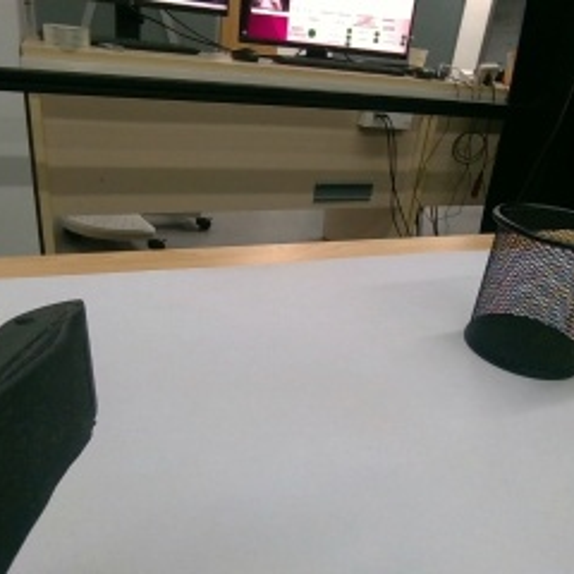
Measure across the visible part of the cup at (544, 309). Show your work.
Actual size ≈ 12.5 cm
Endpoints: (528, 376), (569, 211)
Apparent size = √((569 - 528)² + (376 - 211)²) = 170 px
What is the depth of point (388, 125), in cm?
160.3
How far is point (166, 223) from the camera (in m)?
2.283
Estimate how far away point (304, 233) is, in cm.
236.0
